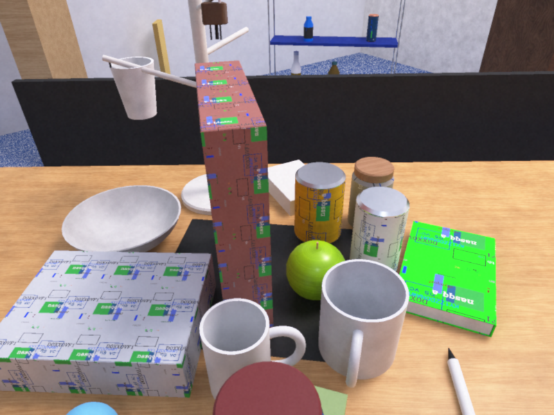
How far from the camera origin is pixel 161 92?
93.9 cm

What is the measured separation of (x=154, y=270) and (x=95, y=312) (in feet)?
0.271

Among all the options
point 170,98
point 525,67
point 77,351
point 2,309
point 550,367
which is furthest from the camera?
point 525,67

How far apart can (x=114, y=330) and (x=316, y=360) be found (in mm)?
224

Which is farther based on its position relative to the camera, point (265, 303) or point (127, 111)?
point (127, 111)

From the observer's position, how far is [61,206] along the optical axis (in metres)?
0.734

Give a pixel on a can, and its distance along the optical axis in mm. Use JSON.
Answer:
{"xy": [318, 202], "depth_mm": 582}

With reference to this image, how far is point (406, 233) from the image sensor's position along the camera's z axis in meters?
0.654

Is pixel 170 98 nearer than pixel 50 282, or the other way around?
pixel 50 282

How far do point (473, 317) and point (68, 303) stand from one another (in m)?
0.470

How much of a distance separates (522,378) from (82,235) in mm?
614

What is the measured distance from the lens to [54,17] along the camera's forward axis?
2.069 metres

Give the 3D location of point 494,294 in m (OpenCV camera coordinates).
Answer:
(0.272, 0.110, 0.515)

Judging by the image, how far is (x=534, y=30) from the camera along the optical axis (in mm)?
1421

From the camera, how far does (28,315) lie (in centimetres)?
45.2

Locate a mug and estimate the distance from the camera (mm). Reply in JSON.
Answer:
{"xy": [240, 334], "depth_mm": 450}

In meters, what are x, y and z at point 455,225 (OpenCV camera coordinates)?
(0.291, 0.030, 0.668)

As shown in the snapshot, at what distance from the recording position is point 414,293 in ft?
1.702

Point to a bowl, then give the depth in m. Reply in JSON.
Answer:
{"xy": [122, 220], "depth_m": 0.687}

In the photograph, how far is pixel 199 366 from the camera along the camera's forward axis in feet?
1.522
